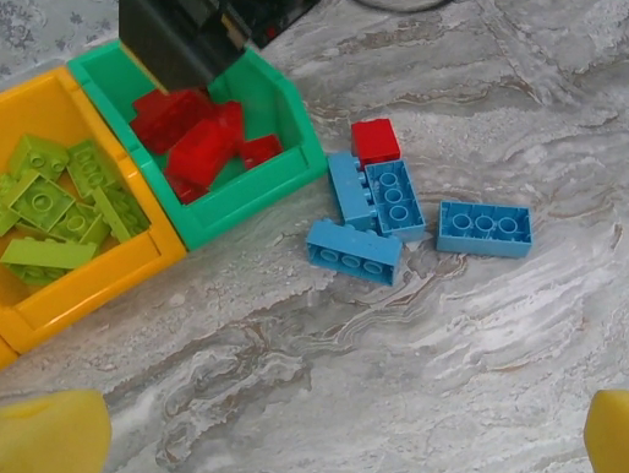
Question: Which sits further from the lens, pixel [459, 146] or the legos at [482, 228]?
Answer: Pixel [459, 146].

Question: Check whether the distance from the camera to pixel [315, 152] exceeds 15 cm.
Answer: Yes.

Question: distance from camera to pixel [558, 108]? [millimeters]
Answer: 418 mm.

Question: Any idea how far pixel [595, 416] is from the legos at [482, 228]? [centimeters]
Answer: 26.8 cm.

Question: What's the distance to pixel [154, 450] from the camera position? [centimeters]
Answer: 29.4 cm.

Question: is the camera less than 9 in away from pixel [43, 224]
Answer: No.

